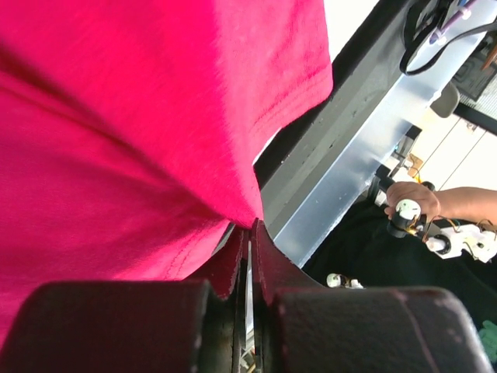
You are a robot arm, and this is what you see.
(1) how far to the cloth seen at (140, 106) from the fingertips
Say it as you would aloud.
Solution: eighty-two millimetres
